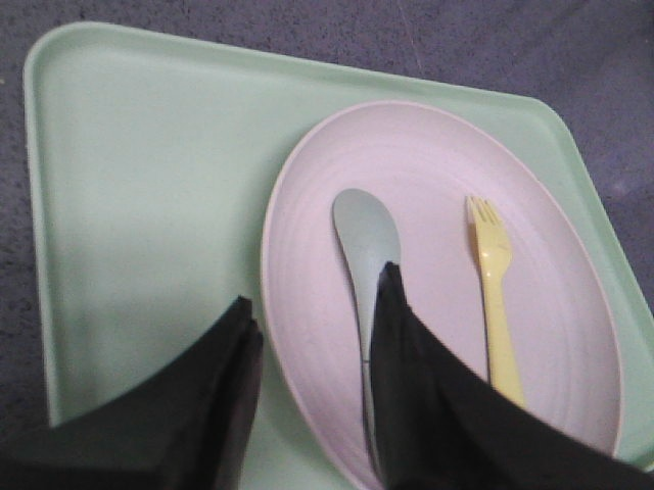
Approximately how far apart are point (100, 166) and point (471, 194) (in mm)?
213

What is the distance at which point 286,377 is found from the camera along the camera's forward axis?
7.19 inches

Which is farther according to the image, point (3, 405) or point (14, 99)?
point (14, 99)

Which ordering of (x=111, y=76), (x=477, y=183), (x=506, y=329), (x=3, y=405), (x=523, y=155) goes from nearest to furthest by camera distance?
(x=3, y=405) → (x=111, y=76) → (x=506, y=329) → (x=477, y=183) → (x=523, y=155)

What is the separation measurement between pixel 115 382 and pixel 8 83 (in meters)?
0.129

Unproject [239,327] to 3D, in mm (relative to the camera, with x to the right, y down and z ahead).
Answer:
(-18, 22, 104)

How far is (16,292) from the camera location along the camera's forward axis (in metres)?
0.180

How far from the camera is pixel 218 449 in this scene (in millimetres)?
86

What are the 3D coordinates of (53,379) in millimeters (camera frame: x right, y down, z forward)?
(-91, 52, 167)

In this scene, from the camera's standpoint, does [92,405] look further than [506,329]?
No

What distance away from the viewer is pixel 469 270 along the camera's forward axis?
293mm

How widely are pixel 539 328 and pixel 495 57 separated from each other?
9.21 inches

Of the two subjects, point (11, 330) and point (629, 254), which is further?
point (629, 254)

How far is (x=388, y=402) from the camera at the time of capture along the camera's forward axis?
107 millimetres

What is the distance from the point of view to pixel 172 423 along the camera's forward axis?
0.070 m

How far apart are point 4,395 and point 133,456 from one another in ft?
0.450

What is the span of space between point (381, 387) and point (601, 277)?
1.031 feet

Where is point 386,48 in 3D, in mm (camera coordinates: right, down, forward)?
(41, -120, 348)

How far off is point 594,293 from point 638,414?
0.300ft

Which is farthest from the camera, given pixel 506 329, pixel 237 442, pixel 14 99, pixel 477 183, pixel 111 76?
pixel 477 183

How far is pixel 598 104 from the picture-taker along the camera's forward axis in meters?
0.484

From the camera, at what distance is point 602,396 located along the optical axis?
276 mm

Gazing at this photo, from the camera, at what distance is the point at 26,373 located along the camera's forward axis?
0.172m
